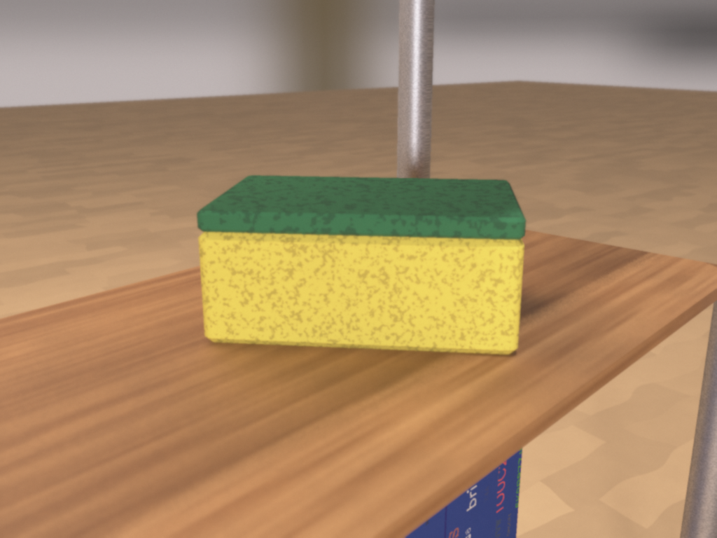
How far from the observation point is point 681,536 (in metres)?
0.323

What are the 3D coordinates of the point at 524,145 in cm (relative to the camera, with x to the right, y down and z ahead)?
(53.3, -39.8, 242.8)

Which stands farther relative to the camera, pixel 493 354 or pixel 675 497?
pixel 675 497

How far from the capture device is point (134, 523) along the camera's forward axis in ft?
0.451

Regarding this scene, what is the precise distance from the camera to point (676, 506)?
55.8cm

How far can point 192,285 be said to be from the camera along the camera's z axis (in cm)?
27.0

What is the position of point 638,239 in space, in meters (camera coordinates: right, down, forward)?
(0.479, -0.050, 1.292)

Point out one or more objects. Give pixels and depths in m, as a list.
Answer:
- sponge [364, 263]: 0.205 m

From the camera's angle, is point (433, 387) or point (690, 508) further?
point (690, 508)

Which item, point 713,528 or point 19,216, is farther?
point 19,216

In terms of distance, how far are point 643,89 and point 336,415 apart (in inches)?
211.25

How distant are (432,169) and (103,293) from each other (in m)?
1.763

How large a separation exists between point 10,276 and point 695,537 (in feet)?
3.358

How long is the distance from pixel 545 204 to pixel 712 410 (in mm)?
1310

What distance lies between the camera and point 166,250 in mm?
1233

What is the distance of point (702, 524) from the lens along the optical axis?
12.29 inches

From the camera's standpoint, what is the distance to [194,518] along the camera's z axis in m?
0.139

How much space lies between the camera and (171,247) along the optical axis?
125.0 centimetres
